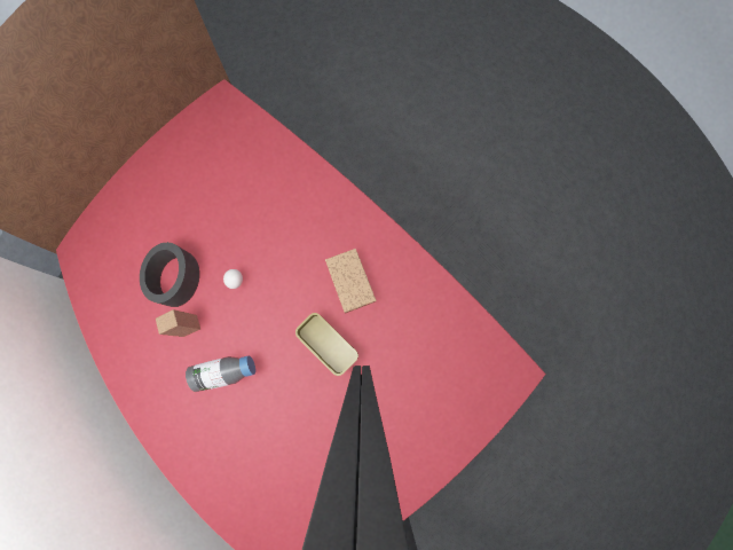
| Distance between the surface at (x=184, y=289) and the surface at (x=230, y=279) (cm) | 9 |
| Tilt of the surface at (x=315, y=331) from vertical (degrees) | 90 |
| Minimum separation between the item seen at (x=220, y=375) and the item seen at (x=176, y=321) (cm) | 5 |
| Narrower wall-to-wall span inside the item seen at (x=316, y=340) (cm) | 4 |
